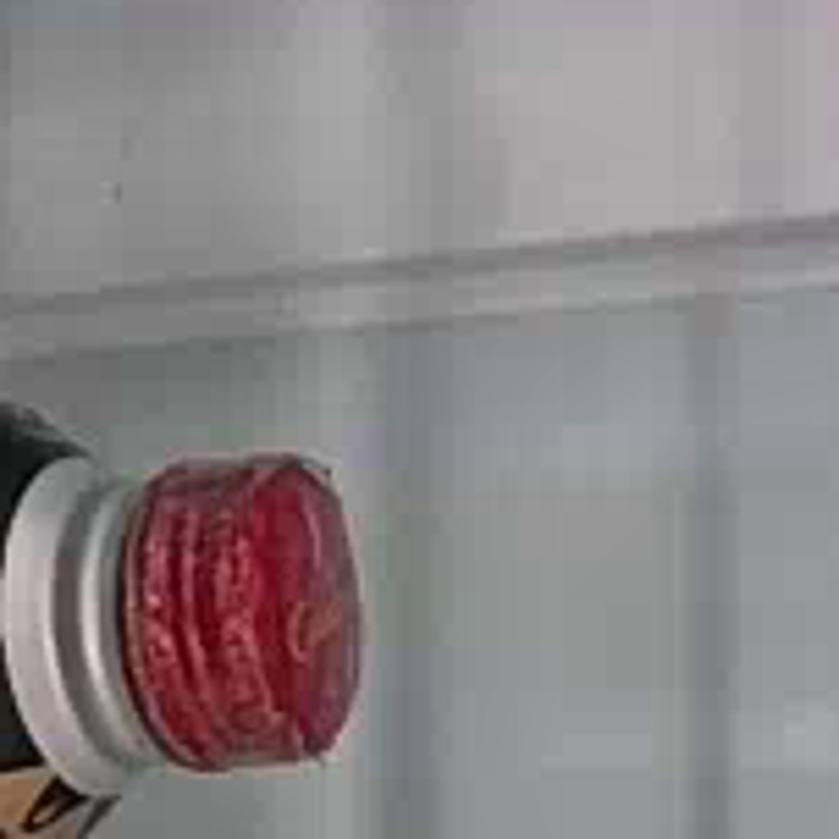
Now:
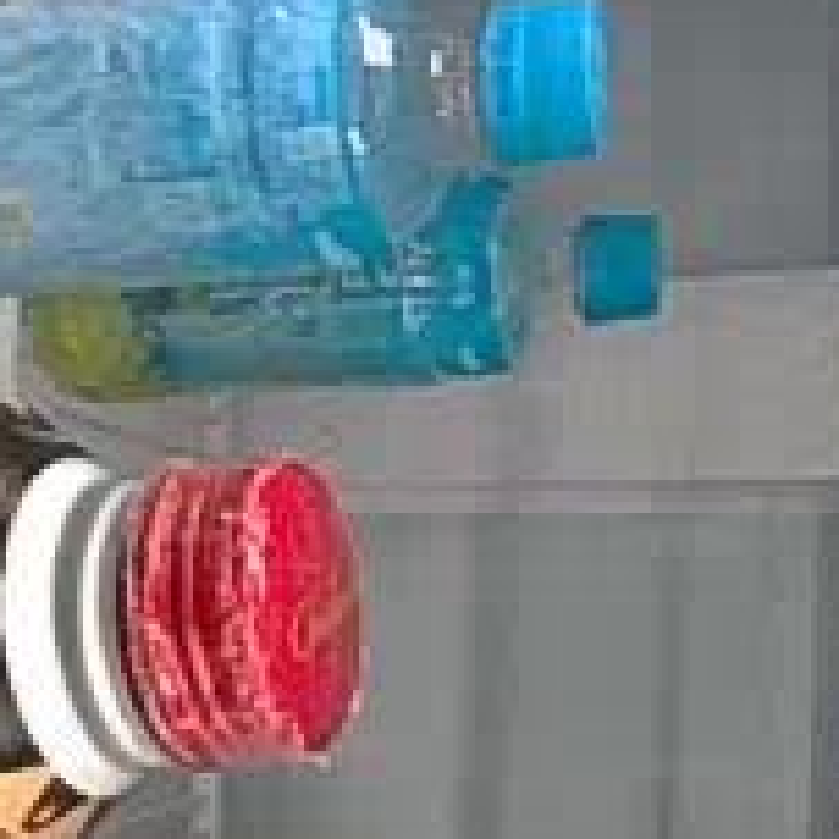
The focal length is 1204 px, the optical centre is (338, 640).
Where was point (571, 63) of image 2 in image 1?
out of view
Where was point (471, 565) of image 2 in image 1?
[378, 407]
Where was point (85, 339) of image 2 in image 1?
out of view
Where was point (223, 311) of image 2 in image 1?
out of view
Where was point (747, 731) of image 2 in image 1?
out of view
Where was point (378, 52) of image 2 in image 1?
out of view
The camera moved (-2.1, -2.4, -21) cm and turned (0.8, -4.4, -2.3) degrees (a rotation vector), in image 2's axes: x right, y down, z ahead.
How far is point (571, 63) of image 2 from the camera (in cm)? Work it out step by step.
Same point in image 1: out of view, so can't triangulate
Estimated depth ≈ 23.3 cm
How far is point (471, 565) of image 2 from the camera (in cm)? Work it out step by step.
Same point in image 1: (378, 407)
Lens distortion: small
Without the rotation = (378, 407) rotated by (-0.8, 4.4, 2.3) degrees = (480, 427)
Shift in y = 427 - 565 = -138 px
Pixels from centre = 427 - 640 = -213 px
Depth = (focal length · move down - pixels from centre · move ahead) / shift = (1204 · (-2.4) - (-213) · (-21)) / (-138) = (-2889.6 - 4473) / (-138) = -7362.6 / (-138) = 53.4 cm
